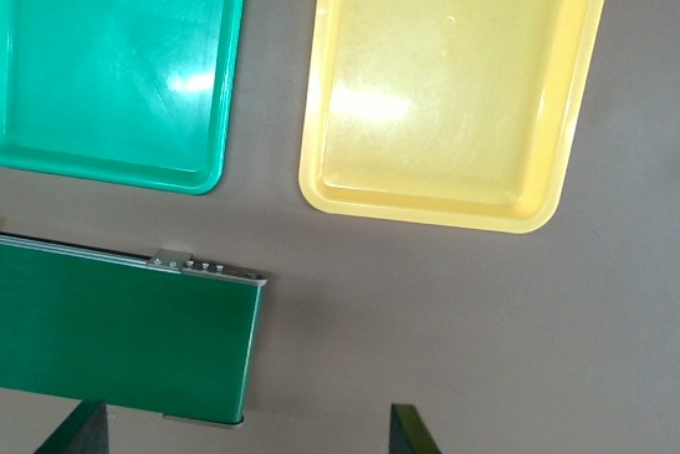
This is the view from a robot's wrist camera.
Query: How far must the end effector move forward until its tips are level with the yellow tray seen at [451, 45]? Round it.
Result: 34cm from the fingertips.
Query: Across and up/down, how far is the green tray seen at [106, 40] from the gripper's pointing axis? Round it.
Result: It's 17cm left and 22cm up.
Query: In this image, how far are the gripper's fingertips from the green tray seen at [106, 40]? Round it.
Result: That's about 45cm.
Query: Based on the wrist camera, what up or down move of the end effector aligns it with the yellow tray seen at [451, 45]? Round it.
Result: The yellow tray seen at [451, 45] is 22cm up.
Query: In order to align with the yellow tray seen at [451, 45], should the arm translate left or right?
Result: The answer is right.
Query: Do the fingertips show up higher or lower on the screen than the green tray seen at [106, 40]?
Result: The fingertips are lower in the frame.
